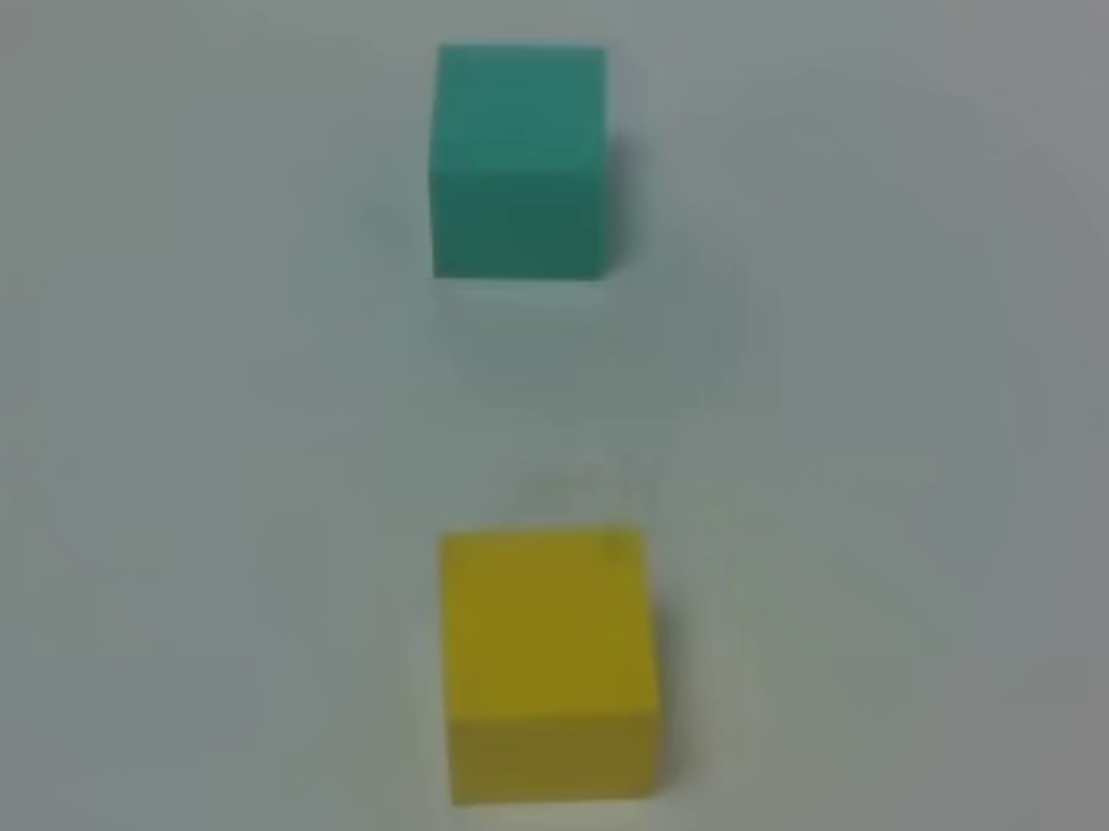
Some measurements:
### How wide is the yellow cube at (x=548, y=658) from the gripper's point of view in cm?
4.0 centimetres

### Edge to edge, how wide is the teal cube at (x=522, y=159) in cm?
4.1 centimetres

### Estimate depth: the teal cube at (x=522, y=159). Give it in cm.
43.1 centimetres

